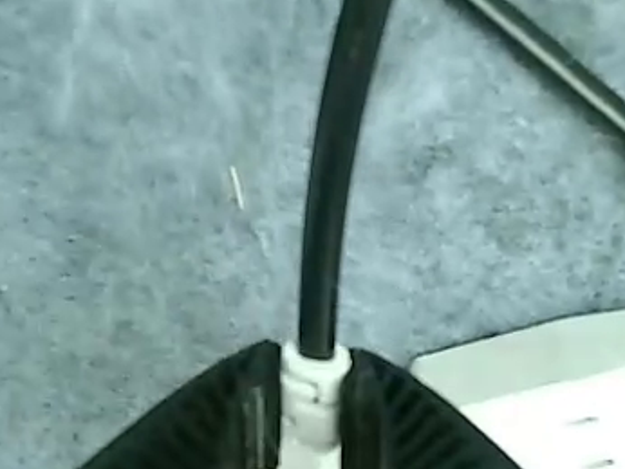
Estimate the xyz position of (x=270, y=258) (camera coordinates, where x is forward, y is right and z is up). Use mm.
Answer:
(152, -8, -5)

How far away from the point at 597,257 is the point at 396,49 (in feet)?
0.18

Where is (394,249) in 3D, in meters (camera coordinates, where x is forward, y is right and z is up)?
(0.149, 0.015, -0.003)

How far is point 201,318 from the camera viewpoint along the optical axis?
0.16 metres

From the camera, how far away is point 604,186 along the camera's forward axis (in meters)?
0.14

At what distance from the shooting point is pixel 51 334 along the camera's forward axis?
0.552ft

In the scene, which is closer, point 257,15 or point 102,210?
point 257,15

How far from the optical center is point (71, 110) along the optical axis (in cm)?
13.9

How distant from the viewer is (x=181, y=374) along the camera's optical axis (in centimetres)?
17.2

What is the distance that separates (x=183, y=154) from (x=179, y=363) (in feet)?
0.16

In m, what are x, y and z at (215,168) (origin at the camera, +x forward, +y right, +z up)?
(0.142, -0.017, 0.011)

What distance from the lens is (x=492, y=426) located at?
146 mm

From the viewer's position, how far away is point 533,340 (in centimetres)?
15.0

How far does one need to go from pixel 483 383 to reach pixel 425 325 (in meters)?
0.02

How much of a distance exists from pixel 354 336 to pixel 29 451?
8.1 centimetres

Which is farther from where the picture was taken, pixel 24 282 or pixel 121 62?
pixel 24 282

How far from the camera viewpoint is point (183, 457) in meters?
0.10

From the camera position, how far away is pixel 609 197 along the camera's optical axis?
13.8 centimetres

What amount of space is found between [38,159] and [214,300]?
0.135 feet

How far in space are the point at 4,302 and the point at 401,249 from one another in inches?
3.11

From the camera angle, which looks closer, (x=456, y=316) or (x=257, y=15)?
(x=257, y=15)
